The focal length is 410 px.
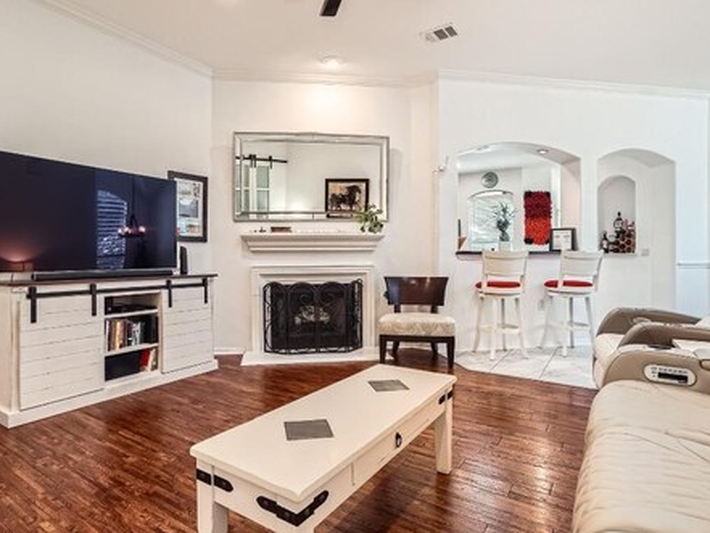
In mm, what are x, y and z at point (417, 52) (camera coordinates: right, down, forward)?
(554, -1959, 3763)

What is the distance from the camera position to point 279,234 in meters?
3.97

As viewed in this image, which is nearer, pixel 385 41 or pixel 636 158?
pixel 385 41

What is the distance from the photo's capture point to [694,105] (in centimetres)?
488

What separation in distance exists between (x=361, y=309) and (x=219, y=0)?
2907 millimetres

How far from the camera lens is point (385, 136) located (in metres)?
4.36

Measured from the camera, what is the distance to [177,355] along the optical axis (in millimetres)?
3296

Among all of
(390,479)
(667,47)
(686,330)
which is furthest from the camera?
(667,47)

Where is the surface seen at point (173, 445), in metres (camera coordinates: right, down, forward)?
(-0.99, 0.96, 2.20)

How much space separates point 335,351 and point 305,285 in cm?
72

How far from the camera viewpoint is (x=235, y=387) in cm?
317

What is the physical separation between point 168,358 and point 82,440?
3.39 feet

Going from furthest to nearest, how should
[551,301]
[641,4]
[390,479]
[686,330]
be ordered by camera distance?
[551,301] > [641,4] > [686,330] > [390,479]

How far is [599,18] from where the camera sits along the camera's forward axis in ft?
10.8

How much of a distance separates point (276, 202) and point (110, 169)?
152 cm

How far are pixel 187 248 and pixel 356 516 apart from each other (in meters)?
2.91

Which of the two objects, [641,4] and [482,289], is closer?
[641,4]

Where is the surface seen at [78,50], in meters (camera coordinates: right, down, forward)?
(-2.15, -1.67, 2.99)

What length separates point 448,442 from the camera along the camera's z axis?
78.3 inches

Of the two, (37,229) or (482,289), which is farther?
(482,289)

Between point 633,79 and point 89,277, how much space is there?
5.45 metres

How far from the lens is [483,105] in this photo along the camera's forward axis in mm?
4340

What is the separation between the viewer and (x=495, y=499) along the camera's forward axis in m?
1.83
